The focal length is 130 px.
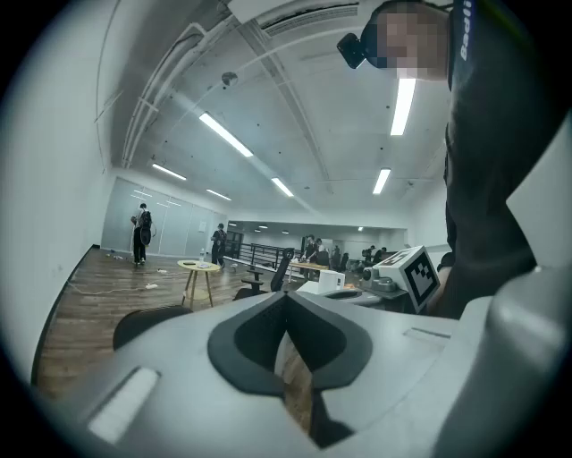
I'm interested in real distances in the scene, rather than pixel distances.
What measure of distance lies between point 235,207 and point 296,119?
203.21 inches

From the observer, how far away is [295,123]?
2.272 meters

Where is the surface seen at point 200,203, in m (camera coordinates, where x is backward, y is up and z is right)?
(-5.232, 0.937, -3.626)

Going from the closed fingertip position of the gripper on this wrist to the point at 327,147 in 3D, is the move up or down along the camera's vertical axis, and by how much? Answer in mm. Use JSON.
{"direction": "up", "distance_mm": 1764}

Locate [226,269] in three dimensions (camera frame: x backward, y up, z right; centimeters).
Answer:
(-441.5, -156.8, -205.5)

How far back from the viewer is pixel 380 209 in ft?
13.108

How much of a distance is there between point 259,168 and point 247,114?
185.8cm

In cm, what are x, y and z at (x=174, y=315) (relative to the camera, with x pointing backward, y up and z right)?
(-43.7, -40.5, -49.4)

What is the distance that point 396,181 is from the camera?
10.088ft

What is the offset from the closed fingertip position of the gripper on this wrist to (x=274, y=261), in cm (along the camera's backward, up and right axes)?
(-518.3, -140.7, -41.4)

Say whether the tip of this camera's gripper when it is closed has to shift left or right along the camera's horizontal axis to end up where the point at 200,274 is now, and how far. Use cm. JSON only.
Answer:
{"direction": "left", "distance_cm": 233.3}

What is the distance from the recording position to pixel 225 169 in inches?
170.26

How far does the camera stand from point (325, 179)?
3.869 meters

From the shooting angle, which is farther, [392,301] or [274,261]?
[274,261]

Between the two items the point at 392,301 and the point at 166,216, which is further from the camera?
the point at 166,216

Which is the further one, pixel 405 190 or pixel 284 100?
pixel 405 190

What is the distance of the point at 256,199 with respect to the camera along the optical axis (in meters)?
5.954

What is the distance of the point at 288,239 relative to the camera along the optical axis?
212.90 inches

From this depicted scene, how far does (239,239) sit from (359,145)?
561.6 cm

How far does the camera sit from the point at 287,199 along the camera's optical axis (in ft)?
17.733

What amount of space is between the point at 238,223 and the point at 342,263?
197.12 inches

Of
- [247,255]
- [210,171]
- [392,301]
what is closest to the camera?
[392,301]

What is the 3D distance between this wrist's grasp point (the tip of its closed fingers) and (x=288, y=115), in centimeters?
288.9

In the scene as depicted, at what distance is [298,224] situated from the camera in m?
5.399

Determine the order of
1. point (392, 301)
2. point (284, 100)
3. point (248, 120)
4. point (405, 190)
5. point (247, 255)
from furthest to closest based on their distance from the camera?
point (247, 255), point (405, 190), point (248, 120), point (284, 100), point (392, 301)

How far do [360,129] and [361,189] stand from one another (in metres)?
2.329

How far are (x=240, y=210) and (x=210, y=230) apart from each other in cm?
169.3
